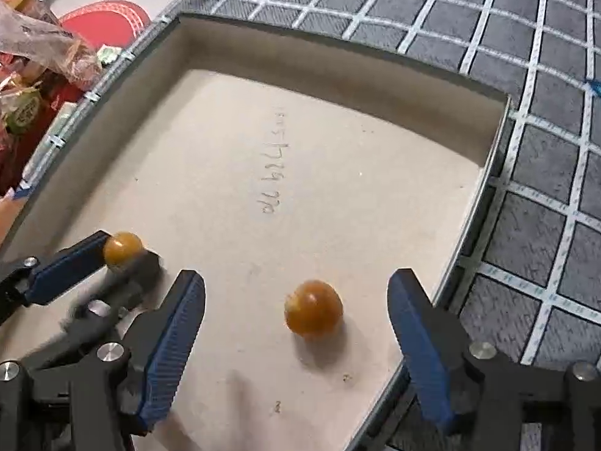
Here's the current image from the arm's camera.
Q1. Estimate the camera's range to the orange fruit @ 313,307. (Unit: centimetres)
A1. approximately 13.3 centimetres

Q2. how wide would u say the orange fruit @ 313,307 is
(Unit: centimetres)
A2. approximately 2.3 centimetres

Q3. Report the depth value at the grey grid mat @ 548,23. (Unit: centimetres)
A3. approximately 19.3 centimetres

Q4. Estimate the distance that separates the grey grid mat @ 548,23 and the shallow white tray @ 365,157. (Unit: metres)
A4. approximately 0.167 metres

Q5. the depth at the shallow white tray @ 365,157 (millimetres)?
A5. approximately 177 millimetres

